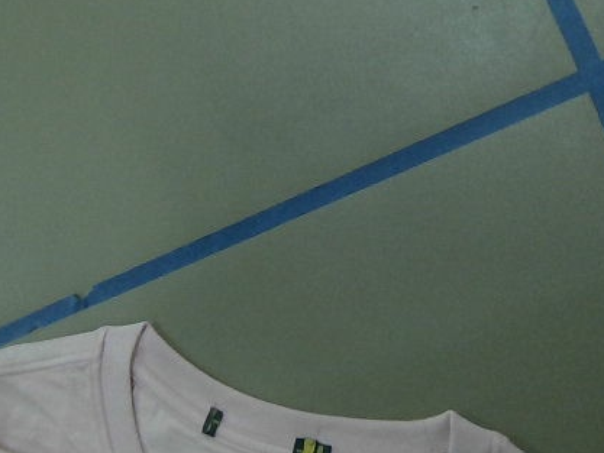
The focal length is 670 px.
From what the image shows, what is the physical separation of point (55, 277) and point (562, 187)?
0.829ft

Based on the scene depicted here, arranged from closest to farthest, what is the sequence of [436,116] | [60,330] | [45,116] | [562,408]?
[562,408] → [436,116] → [60,330] → [45,116]

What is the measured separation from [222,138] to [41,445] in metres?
0.18

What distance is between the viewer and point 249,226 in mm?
321

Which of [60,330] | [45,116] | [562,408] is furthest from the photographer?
[45,116]

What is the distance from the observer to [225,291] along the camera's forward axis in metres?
0.32

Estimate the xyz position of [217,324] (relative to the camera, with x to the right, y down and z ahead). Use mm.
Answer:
(-40, 47, 318)

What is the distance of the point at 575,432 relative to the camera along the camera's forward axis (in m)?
0.25

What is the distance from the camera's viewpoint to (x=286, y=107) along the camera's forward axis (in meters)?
0.33

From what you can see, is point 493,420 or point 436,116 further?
point 436,116

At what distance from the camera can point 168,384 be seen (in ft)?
1.05

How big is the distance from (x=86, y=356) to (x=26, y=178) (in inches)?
4.14

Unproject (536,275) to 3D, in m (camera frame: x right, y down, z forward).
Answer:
(0.097, 0.020, 0.270)

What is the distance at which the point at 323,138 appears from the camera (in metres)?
0.32

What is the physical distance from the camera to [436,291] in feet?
0.93

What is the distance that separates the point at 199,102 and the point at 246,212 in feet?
0.21

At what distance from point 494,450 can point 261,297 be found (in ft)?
0.41

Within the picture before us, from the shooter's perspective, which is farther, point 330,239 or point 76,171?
point 76,171

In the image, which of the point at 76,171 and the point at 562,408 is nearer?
the point at 562,408

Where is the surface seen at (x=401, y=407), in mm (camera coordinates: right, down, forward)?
(43, 77, 280)

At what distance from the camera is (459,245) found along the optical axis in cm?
28.4

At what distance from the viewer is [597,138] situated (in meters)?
0.27
